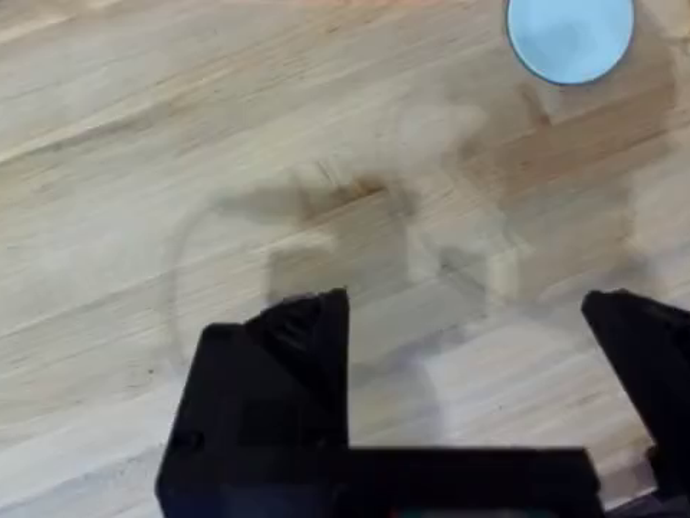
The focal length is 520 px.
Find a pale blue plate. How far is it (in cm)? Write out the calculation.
Location: (569, 35)
Edges: (509, 42), (630, 42)
Size in the image = 630 − 509 = 121 px
Real size ≈ 11.1 cm
Distance from the camera = focal length × real size / size in the image = 520 × 11.1 / 121 = 47.7 cm
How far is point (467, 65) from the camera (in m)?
0.470
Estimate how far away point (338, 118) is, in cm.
46.4
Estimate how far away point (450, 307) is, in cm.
47.8
